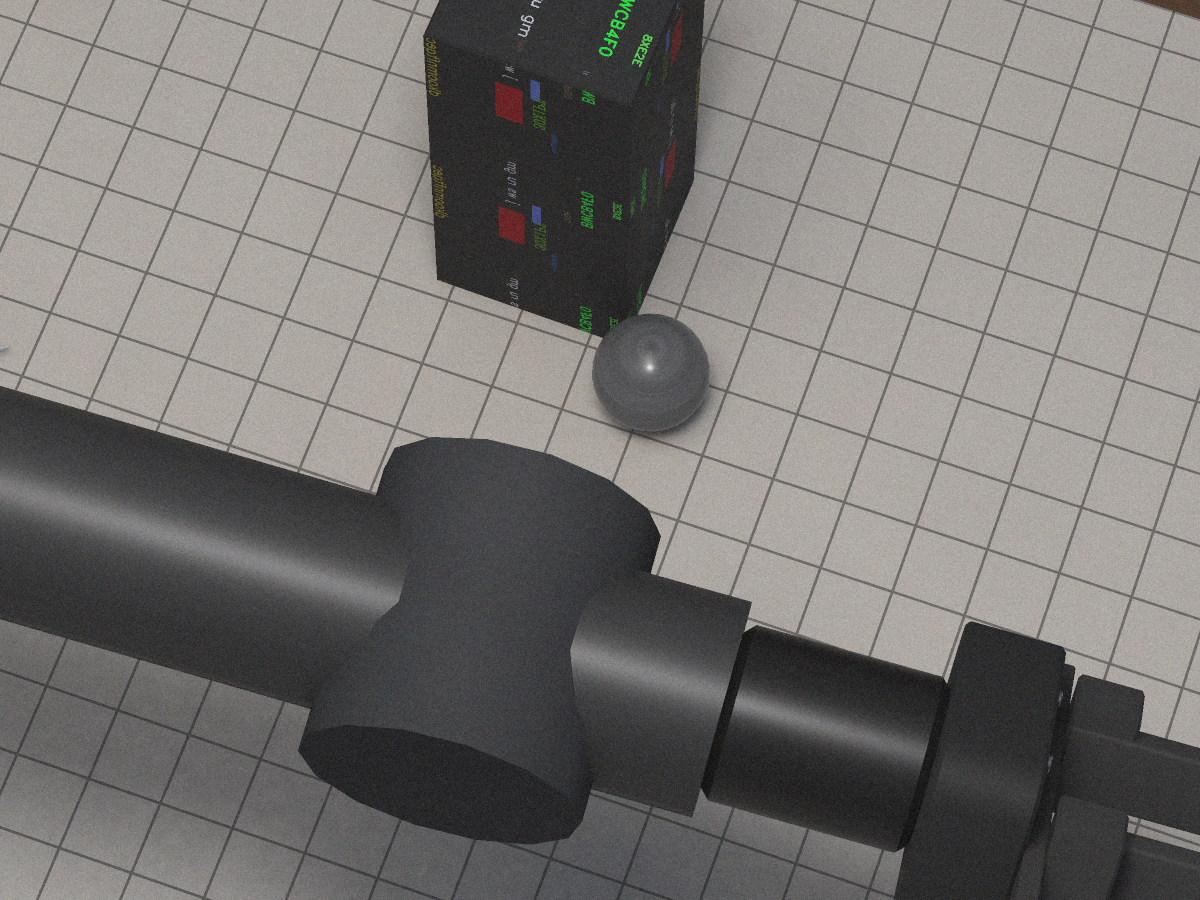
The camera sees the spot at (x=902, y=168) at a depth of 5 feet.
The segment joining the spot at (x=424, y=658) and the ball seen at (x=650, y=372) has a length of 1 foot.
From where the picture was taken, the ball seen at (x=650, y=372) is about 5 feet away.
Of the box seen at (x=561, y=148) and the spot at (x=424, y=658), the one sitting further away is the box seen at (x=561, y=148).
